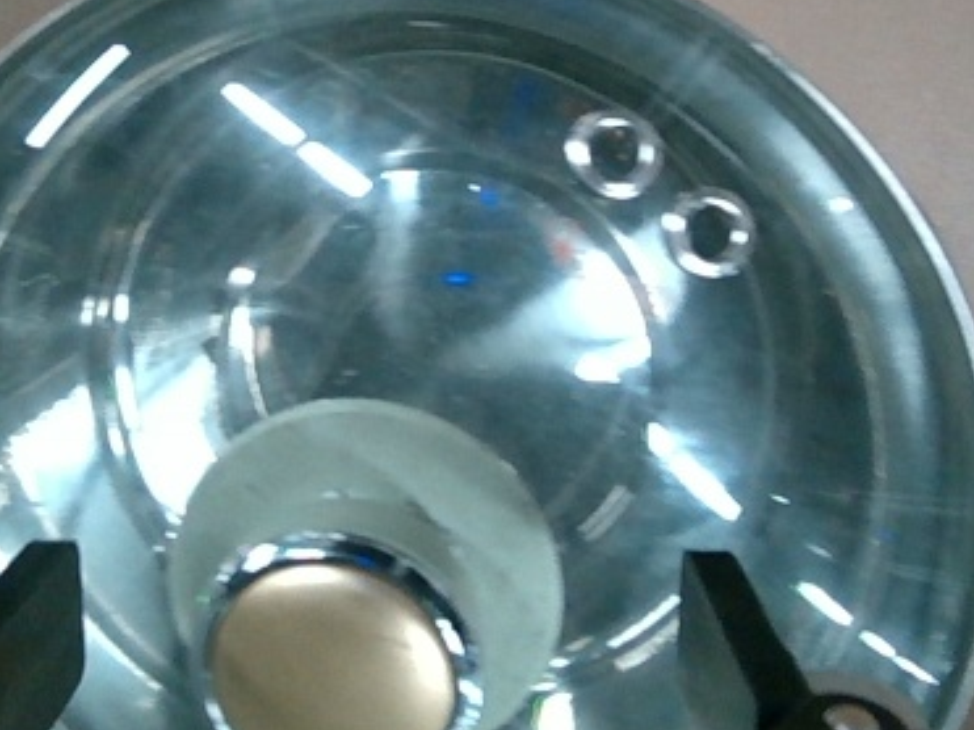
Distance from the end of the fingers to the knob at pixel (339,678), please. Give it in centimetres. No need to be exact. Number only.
2
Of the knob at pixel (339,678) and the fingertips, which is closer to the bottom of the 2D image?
the knob at pixel (339,678)
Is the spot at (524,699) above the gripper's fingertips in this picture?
no
